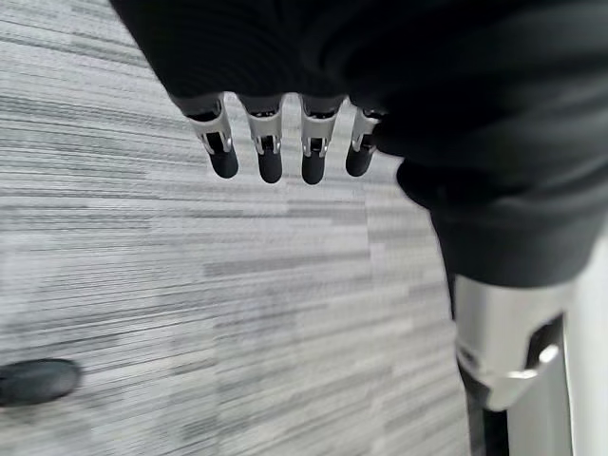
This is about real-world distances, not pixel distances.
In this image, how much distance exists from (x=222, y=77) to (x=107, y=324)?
0.61 m

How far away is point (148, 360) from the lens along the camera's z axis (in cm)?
57.2

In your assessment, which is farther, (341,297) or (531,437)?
(531,437)

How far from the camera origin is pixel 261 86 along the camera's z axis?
8.3 cm

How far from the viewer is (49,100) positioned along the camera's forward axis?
52.9 centimetres

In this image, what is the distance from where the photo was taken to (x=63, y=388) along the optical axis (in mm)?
499

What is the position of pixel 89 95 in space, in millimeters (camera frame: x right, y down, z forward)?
(-413, -282, 558)

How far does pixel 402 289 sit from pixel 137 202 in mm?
732

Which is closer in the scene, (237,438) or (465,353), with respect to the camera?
(465,353)

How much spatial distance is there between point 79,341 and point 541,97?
0.68m

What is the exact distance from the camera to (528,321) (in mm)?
68

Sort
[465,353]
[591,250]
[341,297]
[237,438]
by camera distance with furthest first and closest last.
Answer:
[341,297] > [237,438] > [465,353] > [591,250]

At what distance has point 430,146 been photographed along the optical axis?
2.44 inches

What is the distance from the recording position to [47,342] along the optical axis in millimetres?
502

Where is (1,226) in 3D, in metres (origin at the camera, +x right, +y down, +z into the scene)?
(-0.508, -0.031, 0.485)

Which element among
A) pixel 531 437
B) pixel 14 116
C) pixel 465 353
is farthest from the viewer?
pixel 531 437

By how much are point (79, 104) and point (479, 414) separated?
55.71 inches

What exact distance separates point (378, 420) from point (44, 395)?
0.76 m

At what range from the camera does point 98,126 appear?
0.56 metres

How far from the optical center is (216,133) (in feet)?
0.46

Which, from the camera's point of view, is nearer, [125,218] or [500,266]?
[500,266]

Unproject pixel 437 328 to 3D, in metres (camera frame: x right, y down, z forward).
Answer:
(0.414, 0.270, 0.969)

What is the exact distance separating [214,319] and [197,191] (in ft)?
0.91
